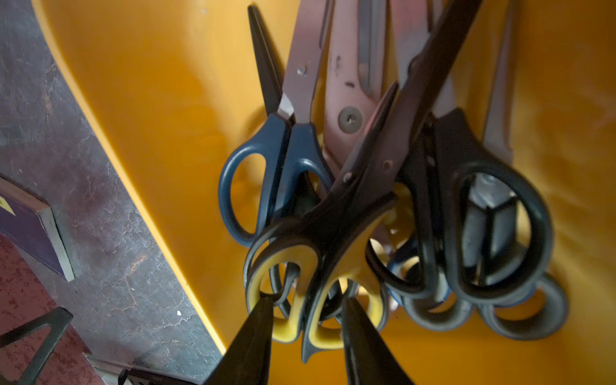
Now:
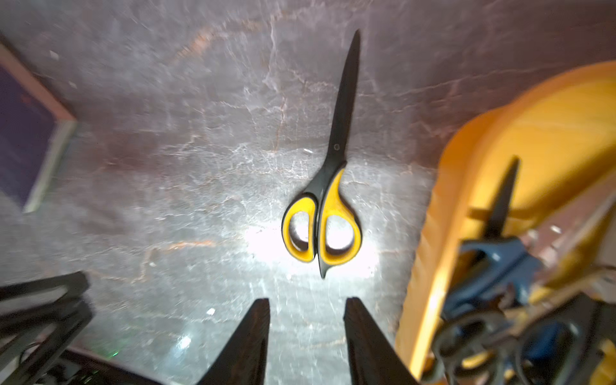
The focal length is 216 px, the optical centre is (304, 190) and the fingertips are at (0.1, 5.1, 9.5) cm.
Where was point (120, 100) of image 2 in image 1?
[52, 178]
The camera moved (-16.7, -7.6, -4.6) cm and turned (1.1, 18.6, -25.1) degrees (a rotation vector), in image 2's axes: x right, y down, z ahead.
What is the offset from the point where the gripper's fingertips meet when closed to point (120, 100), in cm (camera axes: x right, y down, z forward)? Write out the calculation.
In image 1: (52, 178)
Lens distortion: small
Corrected for the turn = (52, 178) rotated by (-1.1, -18.6, 25.1) degrees = (-161, -24)
Parallax in x = -161 - 120 = -281 px
Pixels from centre = -161 - 304 = -465 px
Depth = (focal length * move right - pixels from centre * move ahead) / parallax = (216 * (-16.7) - (-465) * (-4.6)) / (-281) = (-3607.2 - 2139) / (-281) = -5746.2 / (-281) = 20.4 cm
Right of the camera ≈ -17.3 cm
Down from the camera ≈ -8.0 cm
Offset = (right, down, depth) - fingertips = (-17.3, -8.0, 20.4) - (0.1, 5.1, 9.5) = (-17.4, -13.1, 10.9) cm
If I closed now, would that point be between the fingertips? no
